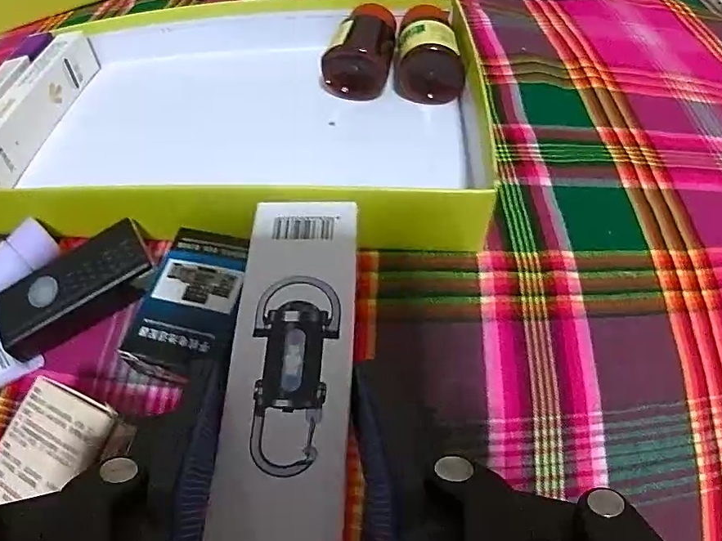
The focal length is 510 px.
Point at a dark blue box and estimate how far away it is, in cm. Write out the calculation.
Location: (189, 303)
Endpoints: (154, 376), (224, 236)
Apparent size = √((224 − 154)² + (376 − 236)²) = 157 px
Physical size ≈ 5.5 cm
Depth = focal length × physical size ÷ apparent size = 510 × 5.5 ÷ 157 = 17.9 cm
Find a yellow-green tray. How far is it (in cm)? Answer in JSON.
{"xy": [174, 205], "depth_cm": 18.2}
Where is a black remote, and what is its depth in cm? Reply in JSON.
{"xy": [76, 286], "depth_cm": 17.0}
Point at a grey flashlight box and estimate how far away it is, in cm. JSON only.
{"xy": [293, 358], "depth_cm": 11.7}
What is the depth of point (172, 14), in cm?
27.8
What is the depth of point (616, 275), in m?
0.164
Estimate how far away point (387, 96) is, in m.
0.242
